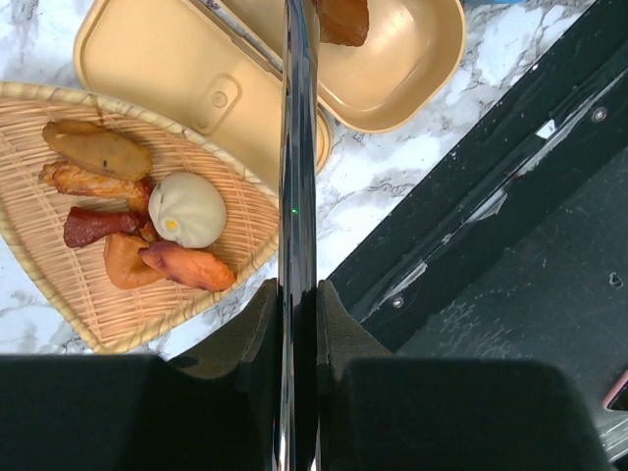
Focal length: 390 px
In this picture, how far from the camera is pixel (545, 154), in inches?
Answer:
Estimated at 13.2 inches.
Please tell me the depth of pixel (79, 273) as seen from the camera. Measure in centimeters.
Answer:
32.3 centimeters, roughly.
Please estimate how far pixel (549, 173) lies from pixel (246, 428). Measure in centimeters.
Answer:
Around 36.7 centimeters.
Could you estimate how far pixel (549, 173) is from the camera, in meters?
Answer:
It's about 0.344 meters away.
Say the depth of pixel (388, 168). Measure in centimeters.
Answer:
Roughly 32.7 centimeters.
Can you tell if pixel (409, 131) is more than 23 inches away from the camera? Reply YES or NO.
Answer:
NO
